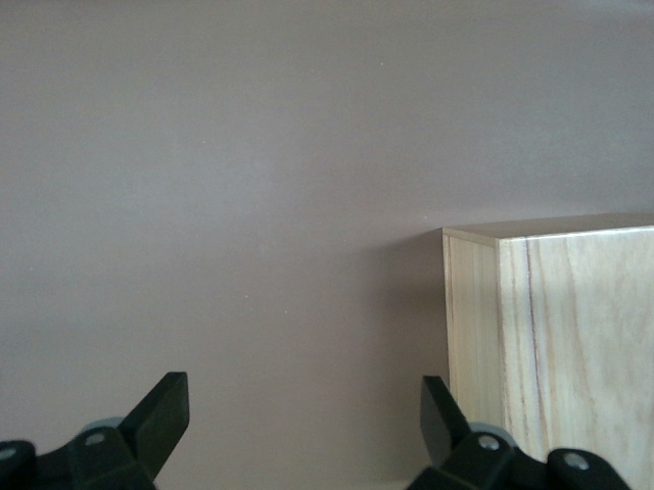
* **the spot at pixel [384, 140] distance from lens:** 59.8 centimetres
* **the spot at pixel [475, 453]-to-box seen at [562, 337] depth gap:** 30.0 centimetres
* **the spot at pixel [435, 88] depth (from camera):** 58.9 centimetres
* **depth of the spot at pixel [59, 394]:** 64.6 centimetres
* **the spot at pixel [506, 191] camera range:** 60.2 centimetres
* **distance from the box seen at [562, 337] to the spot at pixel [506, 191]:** 27.1 centimetres
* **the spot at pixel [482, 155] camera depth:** 59.8 centimetres
